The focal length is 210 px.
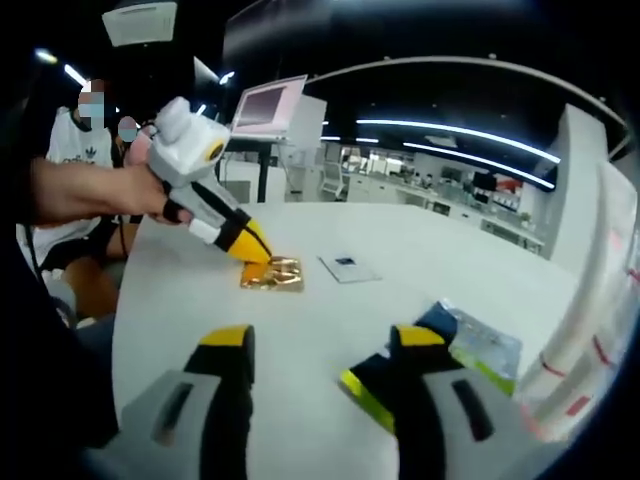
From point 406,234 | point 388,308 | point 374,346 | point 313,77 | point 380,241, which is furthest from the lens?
point 313,77

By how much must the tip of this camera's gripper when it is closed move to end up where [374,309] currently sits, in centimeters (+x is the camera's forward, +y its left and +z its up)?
(6.2, -4.2, -1.4)

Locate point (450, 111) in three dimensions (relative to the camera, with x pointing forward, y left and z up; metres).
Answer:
(2.970, -2.568, 2.468)

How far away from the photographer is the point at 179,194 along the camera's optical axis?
0.167 metres

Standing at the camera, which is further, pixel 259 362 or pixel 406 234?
pixel 406 234

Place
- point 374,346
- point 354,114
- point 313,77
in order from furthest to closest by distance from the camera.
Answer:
point 354,114 > point 313,77 > point 374,346

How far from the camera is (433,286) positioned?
0.800 ft

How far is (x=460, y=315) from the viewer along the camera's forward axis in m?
0.179

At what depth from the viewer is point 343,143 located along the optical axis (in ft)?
16.577

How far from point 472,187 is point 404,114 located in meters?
2.185

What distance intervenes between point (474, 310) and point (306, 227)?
1.029ft

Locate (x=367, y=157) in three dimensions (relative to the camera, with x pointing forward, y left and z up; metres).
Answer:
(4.762, -1.173, 1.945)

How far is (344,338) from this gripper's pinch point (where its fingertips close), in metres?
0.033

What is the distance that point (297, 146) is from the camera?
417.8cm

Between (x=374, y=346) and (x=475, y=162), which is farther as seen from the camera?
(x=475, y=162)

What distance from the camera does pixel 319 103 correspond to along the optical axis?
4.063 meters

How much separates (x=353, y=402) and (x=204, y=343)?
90 mm

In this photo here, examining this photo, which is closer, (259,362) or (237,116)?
(259,362)

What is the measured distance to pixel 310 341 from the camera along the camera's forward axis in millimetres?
143

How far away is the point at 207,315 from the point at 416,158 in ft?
17.170

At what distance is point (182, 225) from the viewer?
0.307m

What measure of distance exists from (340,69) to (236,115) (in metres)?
3.260

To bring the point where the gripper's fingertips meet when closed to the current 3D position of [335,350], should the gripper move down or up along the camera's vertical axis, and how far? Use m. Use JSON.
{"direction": "down", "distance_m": 0.027}

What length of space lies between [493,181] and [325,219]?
478.8 cm

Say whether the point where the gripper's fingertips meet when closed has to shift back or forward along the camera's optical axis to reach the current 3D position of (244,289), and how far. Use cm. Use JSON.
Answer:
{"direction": "forward", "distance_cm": 6.2}

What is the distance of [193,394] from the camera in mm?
48

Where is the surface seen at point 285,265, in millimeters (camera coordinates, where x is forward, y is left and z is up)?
(245, 40, -33)
